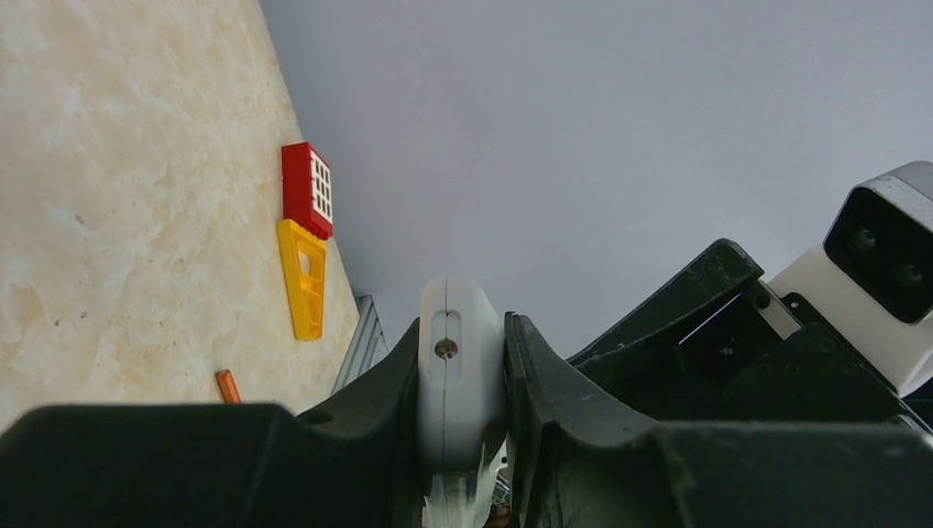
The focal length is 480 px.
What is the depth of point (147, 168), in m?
0.326
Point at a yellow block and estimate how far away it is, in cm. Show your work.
Pixel: (303, 248)
Edge pixels: (299, 225), (317, 337)
Span in pixels = √((317 − 299)² + (337 − 225)²) = 113 px
Actual span ≈ 12.7 cm
Depth = focal length × actual span ÷ span in pixels = 480 × 12.7 ÷ 113 = 53.9 cm
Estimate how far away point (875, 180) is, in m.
0.162
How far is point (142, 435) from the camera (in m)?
0.031
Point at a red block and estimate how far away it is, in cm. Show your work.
Pixel: (306, 169)
Edge pixels: (305, 142), (308, 230)
Span in pixels = √((308 − 305)² + (230 − 142)²) = 88 px
Actual span ≈ 10.3 cm
Depth = focal length × actual span ÷ span in pixels = 480 × 10.3 ÷ 88 = 56.2 cm
